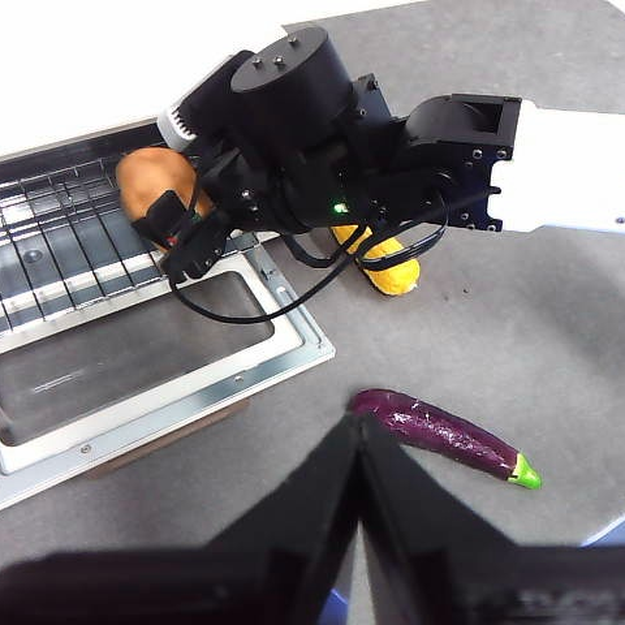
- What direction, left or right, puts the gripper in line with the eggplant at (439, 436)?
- right
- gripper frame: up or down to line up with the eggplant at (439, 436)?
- down
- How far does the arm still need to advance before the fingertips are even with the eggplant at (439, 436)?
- 31.8 centimeters
